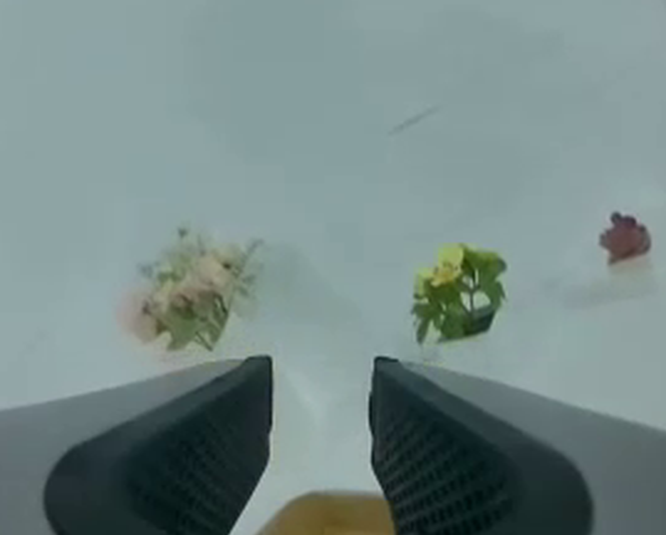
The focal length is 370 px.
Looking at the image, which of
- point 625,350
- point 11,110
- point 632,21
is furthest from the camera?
point 11,110

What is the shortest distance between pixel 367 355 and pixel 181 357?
287 mm

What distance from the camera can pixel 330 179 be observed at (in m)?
0.531

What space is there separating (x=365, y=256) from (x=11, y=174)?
26.55 inches

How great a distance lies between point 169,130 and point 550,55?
63.2 centimetres

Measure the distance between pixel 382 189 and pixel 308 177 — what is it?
0.362 ft

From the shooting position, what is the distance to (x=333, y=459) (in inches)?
17.76

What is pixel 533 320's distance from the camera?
1.488 feet

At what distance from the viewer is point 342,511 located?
12.63 inches

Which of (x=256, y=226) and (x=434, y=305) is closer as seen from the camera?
(x=434, y=305)

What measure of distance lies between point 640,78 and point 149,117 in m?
0.839

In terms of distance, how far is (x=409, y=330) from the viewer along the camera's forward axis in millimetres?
555

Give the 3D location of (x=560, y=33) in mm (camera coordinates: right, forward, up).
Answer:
(384, 479, 363)

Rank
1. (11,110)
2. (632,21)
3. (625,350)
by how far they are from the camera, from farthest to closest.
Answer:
(11,110), (632,21), (625,350)

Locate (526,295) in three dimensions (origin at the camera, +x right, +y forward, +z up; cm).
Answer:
(26.2, 49.1, -4.7)

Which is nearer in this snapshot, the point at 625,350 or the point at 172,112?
the point at 625,350

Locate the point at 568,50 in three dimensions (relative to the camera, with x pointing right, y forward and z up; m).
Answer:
(0.393, 0.483, 0.332)

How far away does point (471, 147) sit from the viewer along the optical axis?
514 millimetres

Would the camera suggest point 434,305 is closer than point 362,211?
Yes

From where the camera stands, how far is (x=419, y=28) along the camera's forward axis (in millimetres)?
493

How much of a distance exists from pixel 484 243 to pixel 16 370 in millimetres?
877

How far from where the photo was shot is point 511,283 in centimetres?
51.6

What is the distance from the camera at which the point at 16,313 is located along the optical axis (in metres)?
0.600
